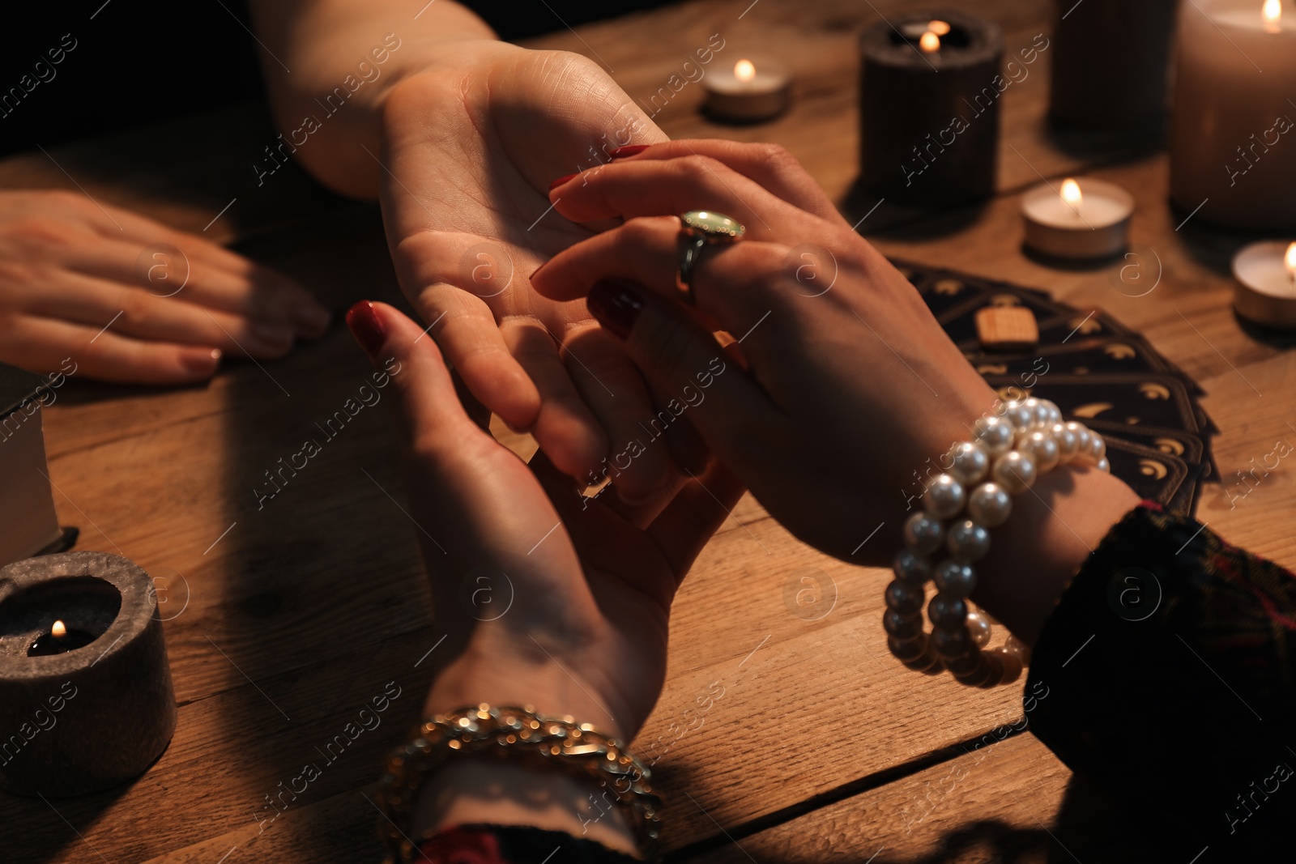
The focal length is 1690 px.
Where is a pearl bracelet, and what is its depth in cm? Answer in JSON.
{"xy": [969, 540], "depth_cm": 40.8}
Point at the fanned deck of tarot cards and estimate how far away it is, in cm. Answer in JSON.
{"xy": [1085, 378], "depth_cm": 53.5}
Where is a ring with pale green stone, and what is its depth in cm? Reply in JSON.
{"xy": [697, 239], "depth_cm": 43.3}
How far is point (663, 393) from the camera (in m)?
0.458
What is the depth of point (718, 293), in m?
0.430
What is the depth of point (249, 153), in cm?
68.1
